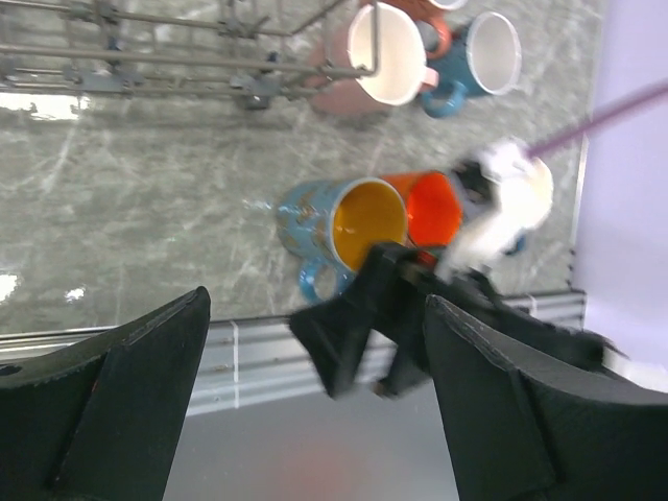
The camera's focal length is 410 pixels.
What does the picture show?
A dark robotic gripper is near several colourful mugs on a grey speckled surface, with a metal wire rack nearby.

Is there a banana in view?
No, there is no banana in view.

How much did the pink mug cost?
Can't tell from the photo.

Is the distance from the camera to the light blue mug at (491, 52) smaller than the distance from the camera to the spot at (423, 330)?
no

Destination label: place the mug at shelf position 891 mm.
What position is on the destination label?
891 mm

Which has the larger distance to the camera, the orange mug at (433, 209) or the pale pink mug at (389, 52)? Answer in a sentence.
The orange mug is the farther one.

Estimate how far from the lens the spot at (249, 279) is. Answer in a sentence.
The camera is 42.9 cm from the spot at (249, 279).

